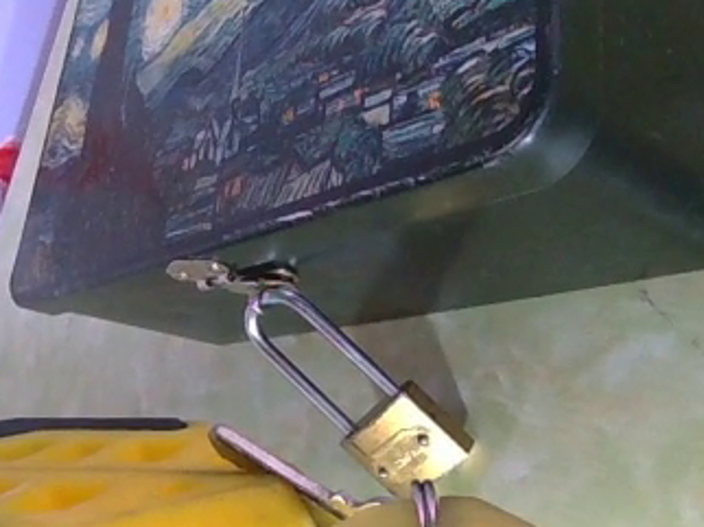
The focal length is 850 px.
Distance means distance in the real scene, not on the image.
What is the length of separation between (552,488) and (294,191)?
104mm

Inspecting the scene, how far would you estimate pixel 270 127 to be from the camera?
0.21 meters

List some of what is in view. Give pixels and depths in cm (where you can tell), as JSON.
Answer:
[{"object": "key", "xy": [425, 506]}, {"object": "padlock", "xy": [407, 438], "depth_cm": 24.0}, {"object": "hasp", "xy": [215, 274], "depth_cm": 23.3}]

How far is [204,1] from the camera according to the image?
10.14 inches

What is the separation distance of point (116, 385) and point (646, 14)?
332 millimetres

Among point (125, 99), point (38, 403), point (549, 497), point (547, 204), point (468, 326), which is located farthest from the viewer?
point (38, 403)

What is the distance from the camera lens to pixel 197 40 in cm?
25.5

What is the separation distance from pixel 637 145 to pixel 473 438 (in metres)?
0.11

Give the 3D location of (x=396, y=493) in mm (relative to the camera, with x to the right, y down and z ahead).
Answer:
(13, 66, 251)

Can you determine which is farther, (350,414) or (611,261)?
(350,414)

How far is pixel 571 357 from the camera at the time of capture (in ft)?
0.75

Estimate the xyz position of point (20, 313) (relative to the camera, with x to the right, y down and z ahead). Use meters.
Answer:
(-0.209, 0.031, 0.557)

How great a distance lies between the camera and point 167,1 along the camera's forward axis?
28.1 centimetres

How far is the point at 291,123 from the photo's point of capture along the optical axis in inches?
7.94

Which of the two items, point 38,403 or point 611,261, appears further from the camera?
point 38,403

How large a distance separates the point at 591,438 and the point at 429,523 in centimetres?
14.3

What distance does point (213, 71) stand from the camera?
241 mm

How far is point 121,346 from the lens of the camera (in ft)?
1.43
